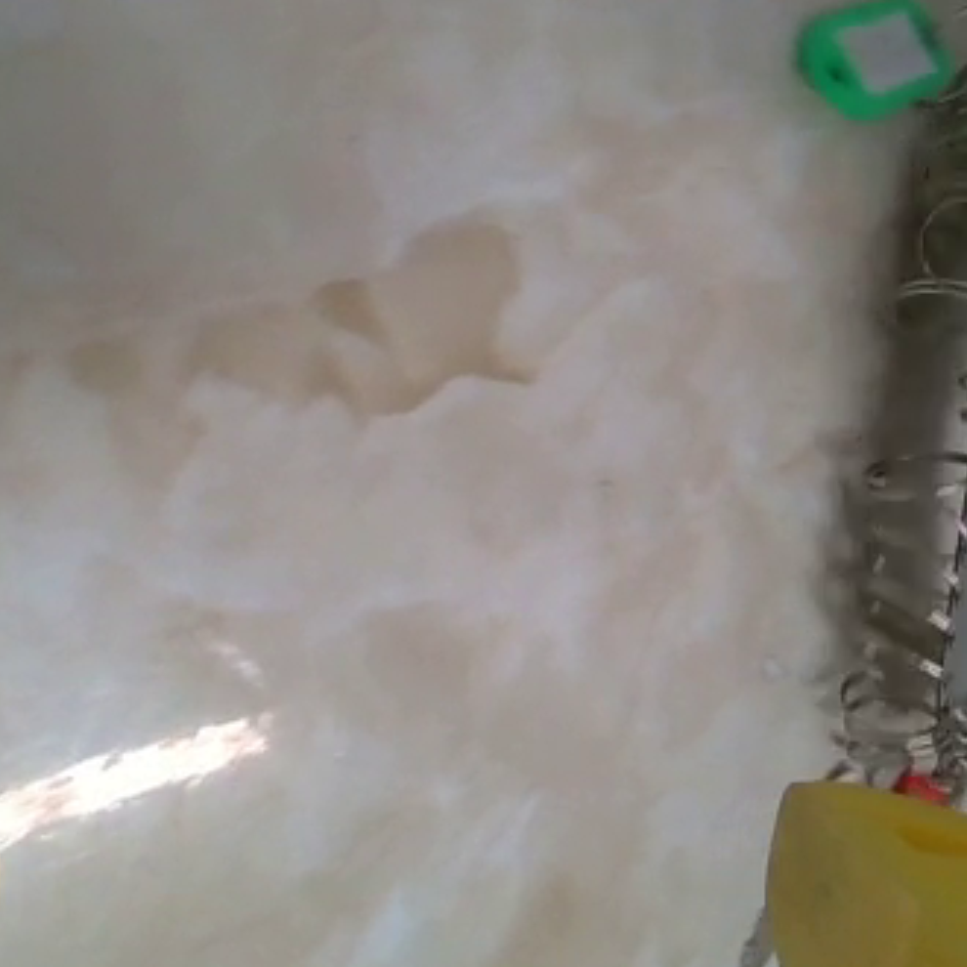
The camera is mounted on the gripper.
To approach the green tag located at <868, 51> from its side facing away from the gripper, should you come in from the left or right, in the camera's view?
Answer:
Right.
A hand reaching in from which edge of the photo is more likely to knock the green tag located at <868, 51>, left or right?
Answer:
Right.
